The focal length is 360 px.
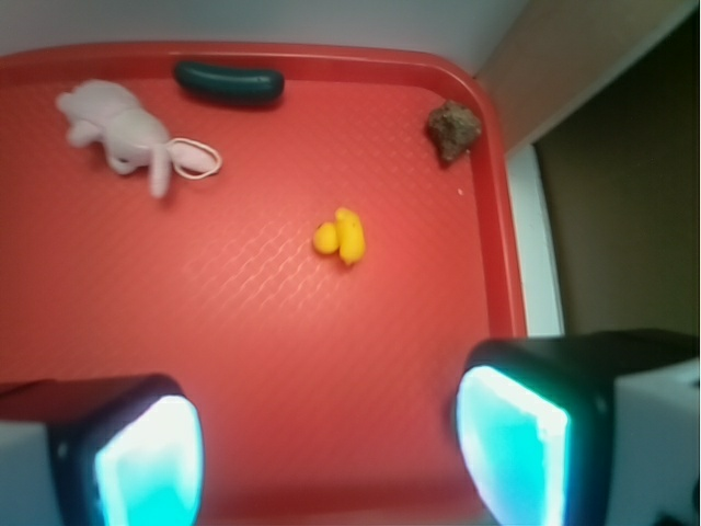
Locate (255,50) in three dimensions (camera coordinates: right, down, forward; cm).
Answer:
(-5.2, -14.6, 23.6)

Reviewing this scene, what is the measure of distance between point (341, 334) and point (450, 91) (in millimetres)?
188

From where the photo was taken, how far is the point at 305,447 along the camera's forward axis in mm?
210

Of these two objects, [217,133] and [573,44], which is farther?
[217,133]

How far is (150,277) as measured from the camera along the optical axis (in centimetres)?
21.6

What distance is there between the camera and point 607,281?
0.217 meters

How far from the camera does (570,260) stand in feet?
0.807

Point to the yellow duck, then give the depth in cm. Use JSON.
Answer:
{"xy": [341, 237], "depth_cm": 20.6}

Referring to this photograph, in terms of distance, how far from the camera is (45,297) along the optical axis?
207 mm

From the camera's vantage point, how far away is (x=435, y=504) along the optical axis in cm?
21.3

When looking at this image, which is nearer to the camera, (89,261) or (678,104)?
(678,104)

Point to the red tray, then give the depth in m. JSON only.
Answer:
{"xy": [219, 328], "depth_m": 0.216}

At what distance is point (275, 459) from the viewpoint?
0.207 metres

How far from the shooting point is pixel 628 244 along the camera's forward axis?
200mm

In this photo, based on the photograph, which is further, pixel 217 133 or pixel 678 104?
pixel 217 133

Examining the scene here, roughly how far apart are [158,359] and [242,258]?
0.255 feet

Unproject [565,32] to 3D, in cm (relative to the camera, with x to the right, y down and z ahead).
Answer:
(12.8, -12.9, 18.3)

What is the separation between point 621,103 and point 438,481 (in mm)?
250

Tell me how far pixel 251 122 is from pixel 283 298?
0.121 m
